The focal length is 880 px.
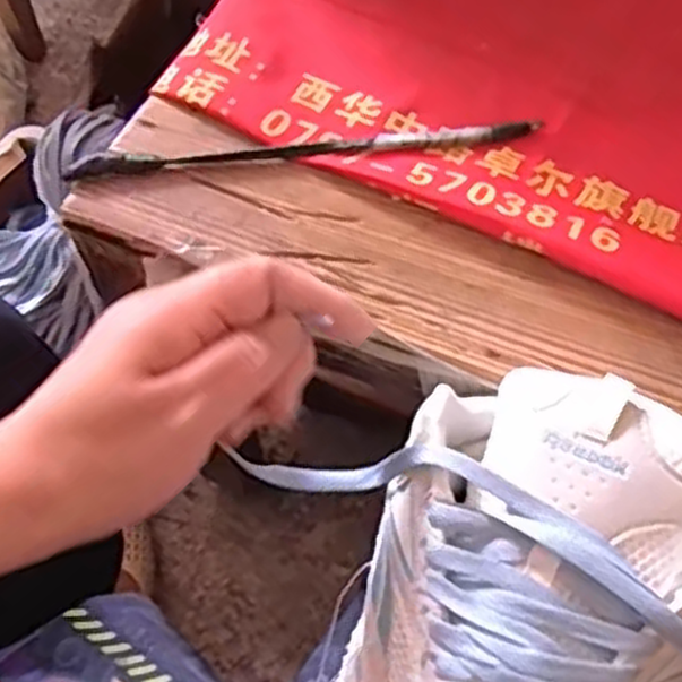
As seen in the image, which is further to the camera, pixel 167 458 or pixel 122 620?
pixel 122 620

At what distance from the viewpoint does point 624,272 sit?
39.3 cm

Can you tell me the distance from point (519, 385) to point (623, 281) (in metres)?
0.089

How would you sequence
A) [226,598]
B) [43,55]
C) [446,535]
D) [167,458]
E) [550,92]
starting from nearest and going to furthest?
[167,458]
[446,535]
[550,92]
[226,598]
[43,55]

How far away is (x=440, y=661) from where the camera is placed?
0.313m

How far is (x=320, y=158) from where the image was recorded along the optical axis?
1.424 feet

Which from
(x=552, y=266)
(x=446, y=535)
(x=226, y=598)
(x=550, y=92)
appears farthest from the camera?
(x=226, y=598)

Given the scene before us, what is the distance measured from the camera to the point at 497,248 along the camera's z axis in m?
0.409

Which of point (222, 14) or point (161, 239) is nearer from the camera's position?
point (161, 239)

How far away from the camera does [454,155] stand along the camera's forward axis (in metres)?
0.432

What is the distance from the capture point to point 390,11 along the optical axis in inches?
19.07

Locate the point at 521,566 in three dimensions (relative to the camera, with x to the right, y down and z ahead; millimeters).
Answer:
(63, 77, 310)

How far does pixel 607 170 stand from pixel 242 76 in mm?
195

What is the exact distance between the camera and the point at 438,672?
0.313 metres

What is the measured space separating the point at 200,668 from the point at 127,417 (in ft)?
0.592

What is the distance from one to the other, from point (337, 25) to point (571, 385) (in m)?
0.259

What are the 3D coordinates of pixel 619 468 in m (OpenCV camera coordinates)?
(0.099, 0.045, 0.312)

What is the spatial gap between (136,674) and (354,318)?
19.6 centimetres

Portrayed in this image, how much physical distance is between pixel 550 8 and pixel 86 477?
34.6 centimetres

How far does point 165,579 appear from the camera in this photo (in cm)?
81.8

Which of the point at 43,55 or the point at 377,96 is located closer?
the point at 377,96

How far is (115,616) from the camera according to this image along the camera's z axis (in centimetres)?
42.0

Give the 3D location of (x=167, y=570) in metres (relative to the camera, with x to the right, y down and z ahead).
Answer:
(-0.154, 0.204, 0.820)
